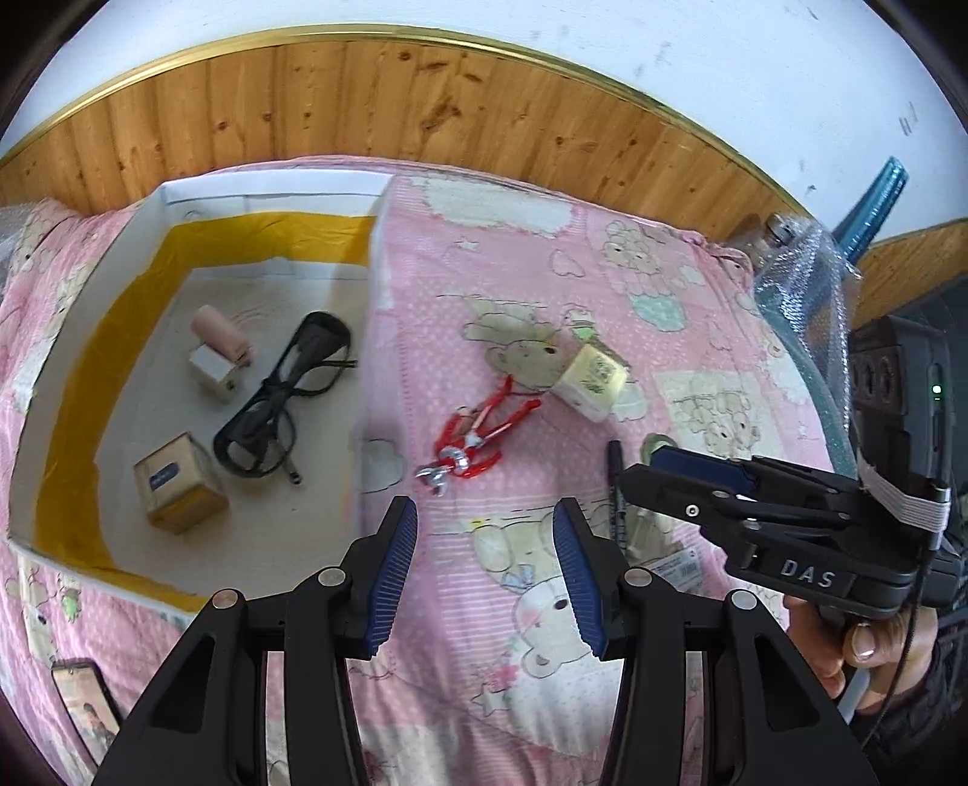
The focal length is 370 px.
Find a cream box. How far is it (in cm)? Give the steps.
Location: (596, 378)
Edges: (570, 363), (618, 398)
Size in the image = √((618 - 570)² + (398 - 363)²) = 59 px
True size ≈ 5.5 cm
Distance from the camera = focal length × true size / size in the image = 370 × 5.5 / 59 = 34.5 cm
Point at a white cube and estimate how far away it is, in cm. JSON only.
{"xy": [217, 361], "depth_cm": 23.3}
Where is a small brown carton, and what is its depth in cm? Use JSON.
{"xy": [179, 484], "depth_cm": 17.2}
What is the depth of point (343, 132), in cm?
36.5
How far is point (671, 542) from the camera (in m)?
0.298
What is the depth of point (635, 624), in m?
0.065
